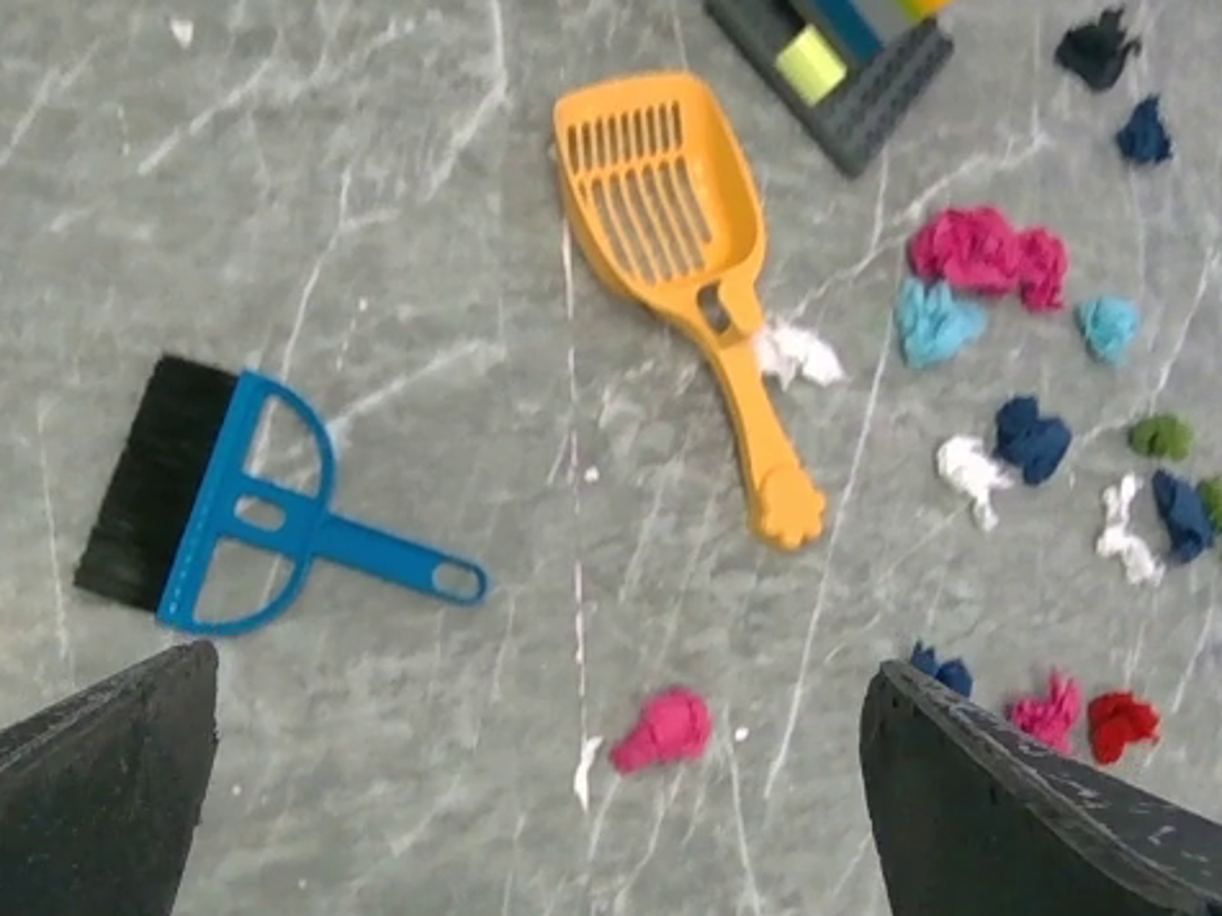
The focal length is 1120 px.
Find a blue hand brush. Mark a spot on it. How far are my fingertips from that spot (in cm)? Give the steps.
Where the fingertips would meet: at (535, 675), depth ~ 14.9 cm
Blue hand brush: at (186, 500), depth ~ 43.1 cm
Forward = object depth - fingertip depth = 43.1 - 14.9 = 28.2 cm
Right of the fingertips ~ -14.7 cm
Down from the fingertips ~ -3.5 cm
Straight-line distance = sqrt(forward**2 + right**2 + down**2) = sqrt(28.2**2 + (-14.7)**2 + (-3.5)**2) = 32.0 cm
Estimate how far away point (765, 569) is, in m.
0.555
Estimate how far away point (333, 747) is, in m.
0.444
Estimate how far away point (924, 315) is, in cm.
61.2
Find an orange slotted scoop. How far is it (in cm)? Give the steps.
Location: (654, 176)
Opposite edges: (617, 81), (787, 550)
Apparent size = sqrt((787 - 617)**2 + (550 - 81)**2) = 499 px
Physical size ~ 24.2 cm
Distance = focal length * physical size / apparent size = 1120 * 24.2 / 499 = 54.3 cm
